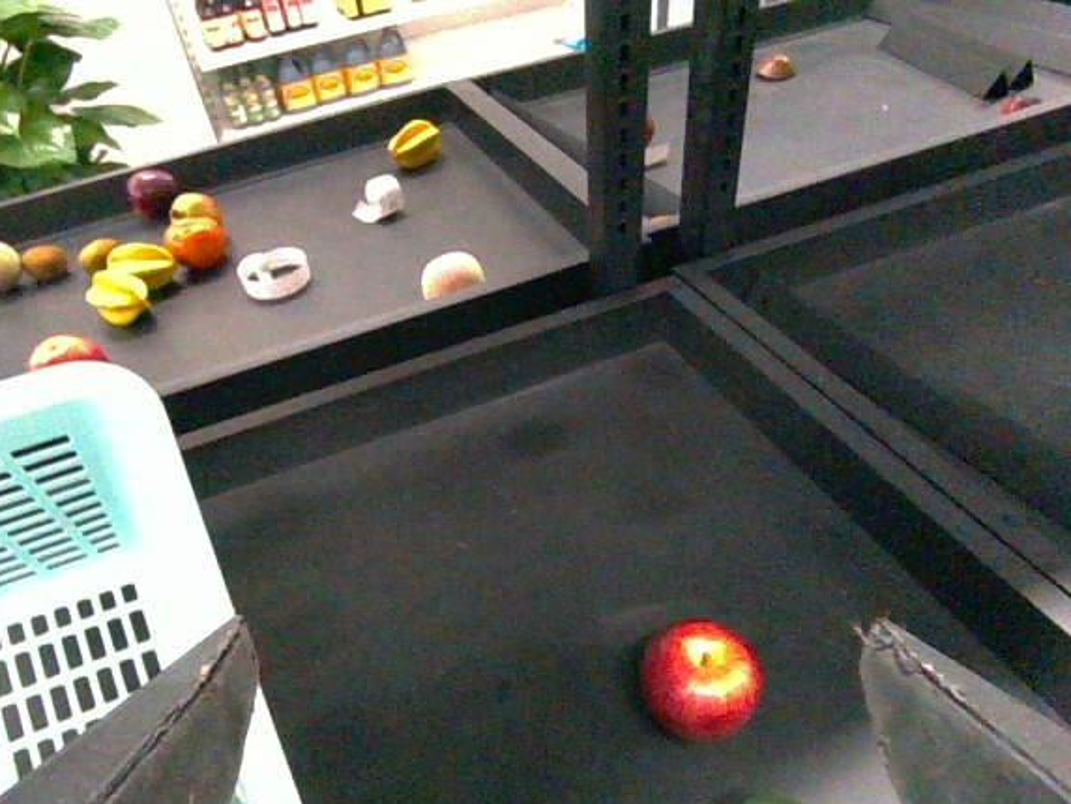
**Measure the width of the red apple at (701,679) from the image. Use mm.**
around 82 mm

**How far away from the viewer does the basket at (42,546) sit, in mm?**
around 402 mm

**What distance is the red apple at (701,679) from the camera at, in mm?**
around 494 mm

